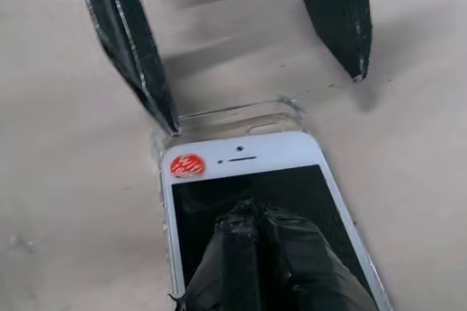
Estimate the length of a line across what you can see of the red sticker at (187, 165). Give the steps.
Real size ≈ 1.2 cm
Edge pixels: (170, 168), (204, 163)
Size in pixels = sqrt((204 - 170)^2 + (168 - 163)^2) = 34 px
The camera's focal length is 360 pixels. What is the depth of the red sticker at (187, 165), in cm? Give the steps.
Depth = focal length * real size / size in pixels = 360 * 1.2 / 34 = 12.7 cm
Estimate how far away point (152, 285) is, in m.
0.115
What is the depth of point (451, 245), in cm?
12.1
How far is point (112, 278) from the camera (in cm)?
11.6
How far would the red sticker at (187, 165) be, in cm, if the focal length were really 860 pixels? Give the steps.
Depth = focal length * real size / size in pixels = 860 * 1.2 / 34 = 30.4 cm
